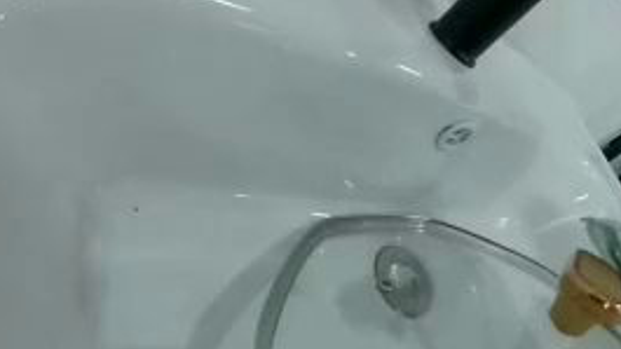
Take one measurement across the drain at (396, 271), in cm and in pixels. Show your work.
Actual size ≈ 6.1 cm
Edge pixels: (381, 248), (424, 312)
Apparent size = √((424 - 381)² + (312 - 248)²) = 77 px
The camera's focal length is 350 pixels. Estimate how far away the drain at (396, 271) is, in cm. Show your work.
Depth = focal length · actual size / apparent size = 350 · 6.1 / 77 = 27.7 cm
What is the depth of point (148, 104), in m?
0.136
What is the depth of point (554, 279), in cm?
39.3
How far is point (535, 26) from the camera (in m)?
0.352
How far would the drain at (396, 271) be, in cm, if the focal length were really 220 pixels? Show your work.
Depth = focal length · actual size / apparent size = 220 · 6.1 / 77 = 17.4 cm
